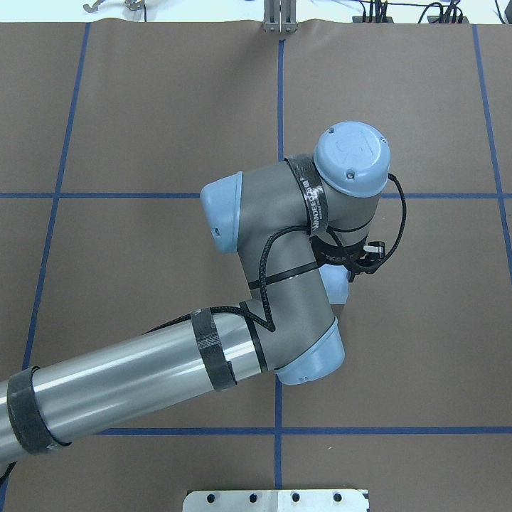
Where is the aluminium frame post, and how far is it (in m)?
(279, 16), 0.990 m
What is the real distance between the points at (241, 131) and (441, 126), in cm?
38.5
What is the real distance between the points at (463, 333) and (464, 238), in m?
0.17
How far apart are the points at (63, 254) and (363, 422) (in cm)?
57.1
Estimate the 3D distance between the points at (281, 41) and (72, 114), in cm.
43.9
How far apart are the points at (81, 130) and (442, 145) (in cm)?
68.3
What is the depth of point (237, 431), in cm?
75.8
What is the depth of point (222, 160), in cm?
92.6
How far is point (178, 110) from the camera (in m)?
0.97
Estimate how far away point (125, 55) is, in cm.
100.6
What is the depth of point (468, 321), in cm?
82.2
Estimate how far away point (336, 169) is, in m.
0.48
